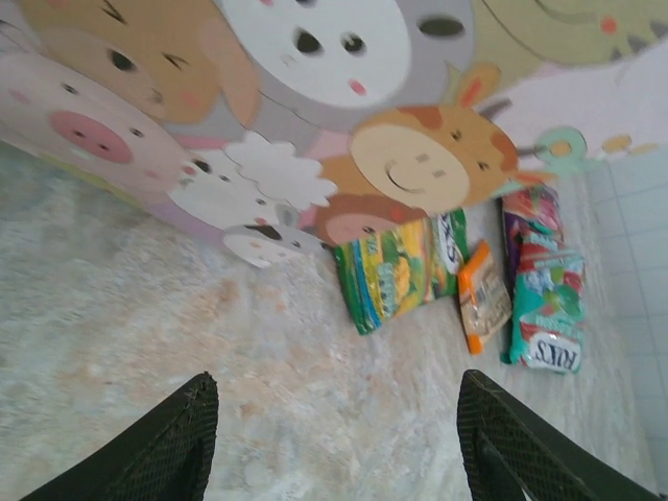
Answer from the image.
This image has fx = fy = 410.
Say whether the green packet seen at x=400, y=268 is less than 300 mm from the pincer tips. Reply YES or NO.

YES

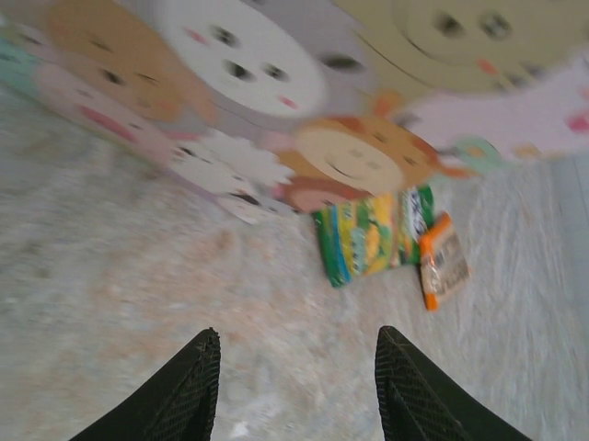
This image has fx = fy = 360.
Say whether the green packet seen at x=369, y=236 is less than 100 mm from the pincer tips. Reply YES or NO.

NO

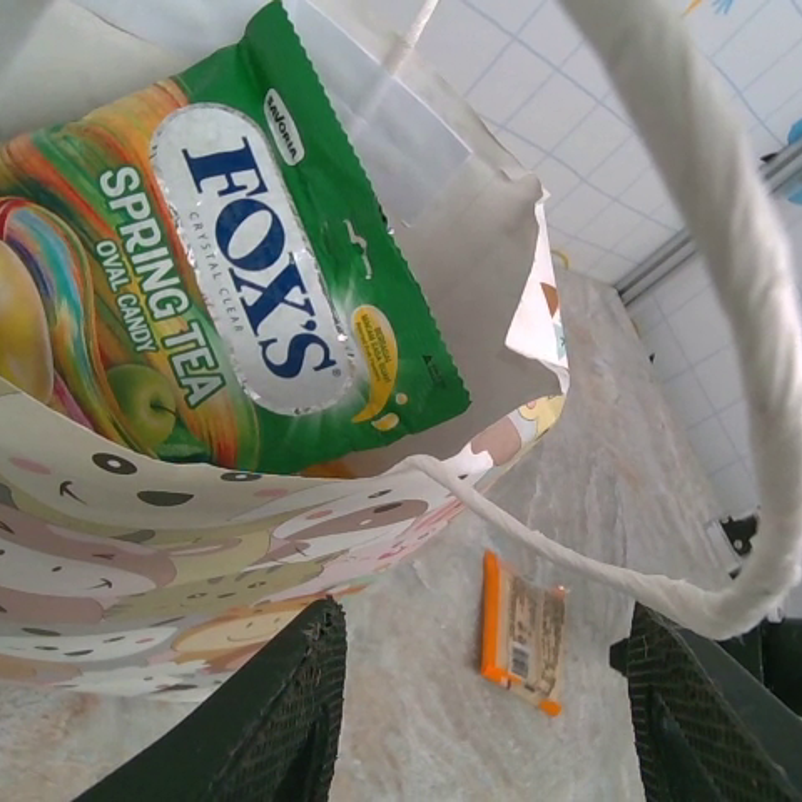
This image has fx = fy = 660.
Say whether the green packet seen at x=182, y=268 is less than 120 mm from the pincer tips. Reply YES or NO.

NO

